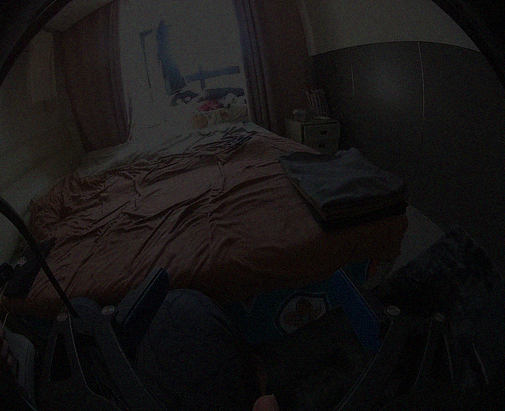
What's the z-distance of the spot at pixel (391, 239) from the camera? Approximately 483 mm.
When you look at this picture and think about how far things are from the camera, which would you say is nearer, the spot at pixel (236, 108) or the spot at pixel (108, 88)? Going with the spot at pixel (108, 88).
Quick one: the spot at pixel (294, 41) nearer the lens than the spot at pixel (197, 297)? Nope.
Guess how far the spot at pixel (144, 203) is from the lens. The depth is 665 mm.
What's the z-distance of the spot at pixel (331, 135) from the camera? Looks like 1664 mm.
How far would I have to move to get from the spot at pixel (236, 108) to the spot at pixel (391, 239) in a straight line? Straight line: 1732 mm.
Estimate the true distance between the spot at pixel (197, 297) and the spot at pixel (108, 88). ~1831 mm
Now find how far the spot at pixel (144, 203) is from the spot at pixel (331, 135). I get 1651 mm.
